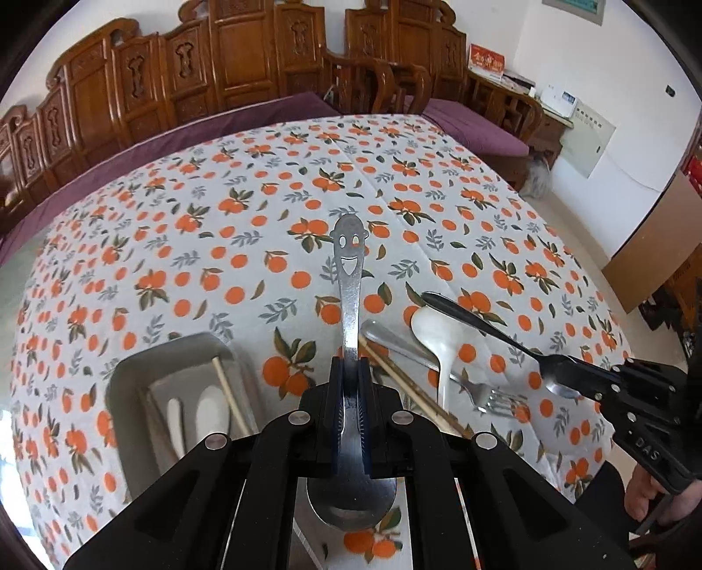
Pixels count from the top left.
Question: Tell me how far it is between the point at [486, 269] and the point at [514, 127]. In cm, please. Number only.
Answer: 117.8

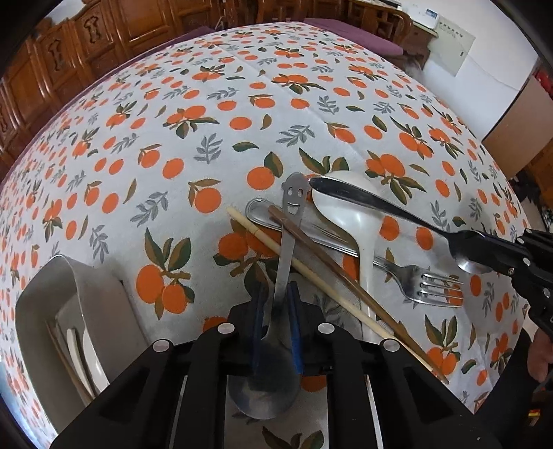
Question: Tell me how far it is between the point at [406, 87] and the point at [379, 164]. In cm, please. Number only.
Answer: 23.5

